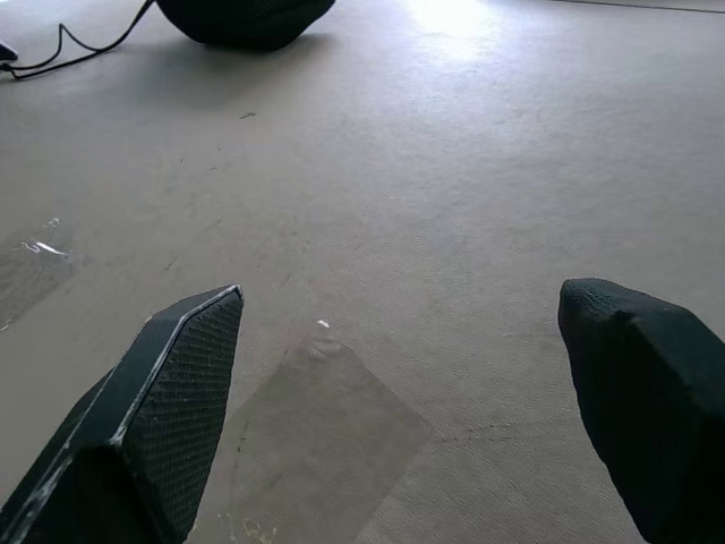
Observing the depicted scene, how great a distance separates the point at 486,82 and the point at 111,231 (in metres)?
0.20

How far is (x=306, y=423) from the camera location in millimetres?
120

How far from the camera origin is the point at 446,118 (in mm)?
213

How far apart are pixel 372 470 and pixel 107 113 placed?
286 millimetres

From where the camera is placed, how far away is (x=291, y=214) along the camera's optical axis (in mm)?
182

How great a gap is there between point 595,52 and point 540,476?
0.22 meters

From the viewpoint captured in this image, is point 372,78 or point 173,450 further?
point 372,78

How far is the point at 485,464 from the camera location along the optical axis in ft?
0.35

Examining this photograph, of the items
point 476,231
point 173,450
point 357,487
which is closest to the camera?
point 173,450

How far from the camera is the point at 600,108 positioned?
0.20 m

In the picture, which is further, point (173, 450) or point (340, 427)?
point (340, 427)

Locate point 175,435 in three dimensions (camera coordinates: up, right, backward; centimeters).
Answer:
(-2.4, -2.7, -6.6)

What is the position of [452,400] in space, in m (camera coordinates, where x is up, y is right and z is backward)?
(-0.033, 0.024, -0.118)

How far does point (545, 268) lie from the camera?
14.2cm

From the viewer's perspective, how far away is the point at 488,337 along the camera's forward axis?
12.9cm

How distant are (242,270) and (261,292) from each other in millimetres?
15

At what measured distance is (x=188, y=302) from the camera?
0.09 meters

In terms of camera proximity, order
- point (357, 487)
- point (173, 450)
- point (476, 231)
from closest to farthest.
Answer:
point (173, 450)
point (357, 487)
point (476, 231)

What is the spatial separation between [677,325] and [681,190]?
11.6 centimetres

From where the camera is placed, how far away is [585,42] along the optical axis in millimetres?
241

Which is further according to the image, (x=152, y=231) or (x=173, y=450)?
(x=152, y=231)

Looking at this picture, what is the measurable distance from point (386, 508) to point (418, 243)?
0.09 meters

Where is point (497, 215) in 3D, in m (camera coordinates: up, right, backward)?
(0.022, 0.050, -0.162)
